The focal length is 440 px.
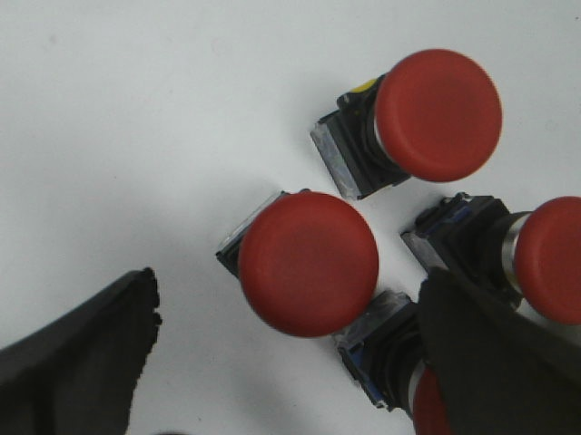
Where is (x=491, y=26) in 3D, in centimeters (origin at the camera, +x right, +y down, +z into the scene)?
(9.7, -8.3, 21.8)

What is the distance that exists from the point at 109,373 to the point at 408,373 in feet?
0.30

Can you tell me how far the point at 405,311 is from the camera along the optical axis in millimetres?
175

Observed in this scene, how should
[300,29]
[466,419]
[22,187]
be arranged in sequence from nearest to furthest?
[466,419]
[22,187]
[300,29]

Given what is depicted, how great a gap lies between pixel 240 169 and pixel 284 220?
0.255ft

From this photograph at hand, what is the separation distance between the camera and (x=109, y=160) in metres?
0.18

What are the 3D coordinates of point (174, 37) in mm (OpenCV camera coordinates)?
(-49, -67, 187)

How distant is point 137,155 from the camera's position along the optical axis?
0.18 metres

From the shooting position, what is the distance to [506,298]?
163 millimetres

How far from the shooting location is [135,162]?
18.2cm

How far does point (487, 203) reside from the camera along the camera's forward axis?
6.87 inches

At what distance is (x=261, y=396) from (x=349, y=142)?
11.1cm

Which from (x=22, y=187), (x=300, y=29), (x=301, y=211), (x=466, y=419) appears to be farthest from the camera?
(x=300, y=29)

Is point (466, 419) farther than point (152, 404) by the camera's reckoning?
No

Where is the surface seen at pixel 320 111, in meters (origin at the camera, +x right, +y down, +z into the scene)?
(0.013, -0.039, 0.199)

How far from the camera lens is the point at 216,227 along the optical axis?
7.37 inches

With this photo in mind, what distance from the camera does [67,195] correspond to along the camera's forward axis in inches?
6.92

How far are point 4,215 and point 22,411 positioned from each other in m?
0.13

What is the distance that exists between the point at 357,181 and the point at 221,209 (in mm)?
58

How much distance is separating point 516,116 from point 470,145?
11.0 centimetres

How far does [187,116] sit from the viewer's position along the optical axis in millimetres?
187

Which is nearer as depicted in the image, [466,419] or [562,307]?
[466,419]
